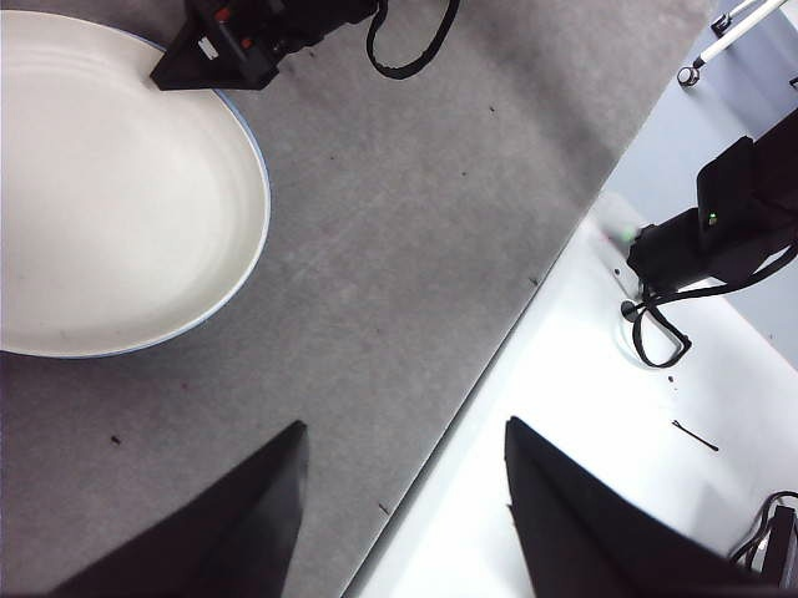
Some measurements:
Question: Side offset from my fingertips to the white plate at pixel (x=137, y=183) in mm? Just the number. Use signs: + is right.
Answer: -161

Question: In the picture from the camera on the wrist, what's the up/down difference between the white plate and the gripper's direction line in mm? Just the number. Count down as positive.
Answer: -18

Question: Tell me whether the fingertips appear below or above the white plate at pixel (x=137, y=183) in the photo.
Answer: below

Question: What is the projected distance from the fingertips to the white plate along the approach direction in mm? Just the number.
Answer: 234

